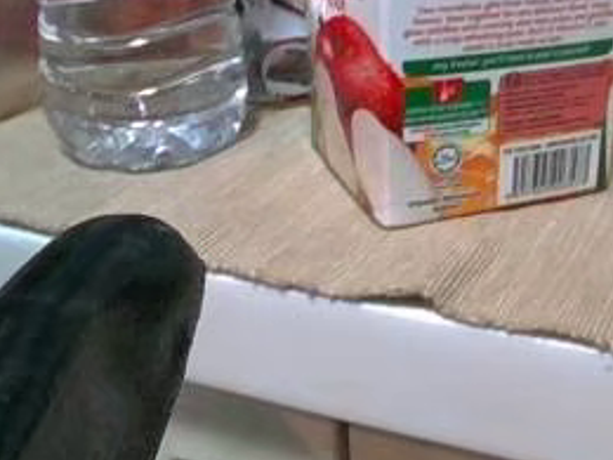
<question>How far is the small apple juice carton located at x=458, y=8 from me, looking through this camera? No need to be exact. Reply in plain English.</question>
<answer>Close to 0.22 m.</answer>
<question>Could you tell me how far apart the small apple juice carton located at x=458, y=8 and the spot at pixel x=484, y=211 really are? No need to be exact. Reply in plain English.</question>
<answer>roughly 0.06 m</answer>
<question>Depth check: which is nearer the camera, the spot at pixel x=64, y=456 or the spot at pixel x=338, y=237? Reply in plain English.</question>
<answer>That's the spot at pixel x=64, y=456.</answer>
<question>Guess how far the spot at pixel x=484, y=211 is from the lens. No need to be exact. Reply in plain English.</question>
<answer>The spot at pixel x=484, y=211 sits about 0.25 m away.</answer>
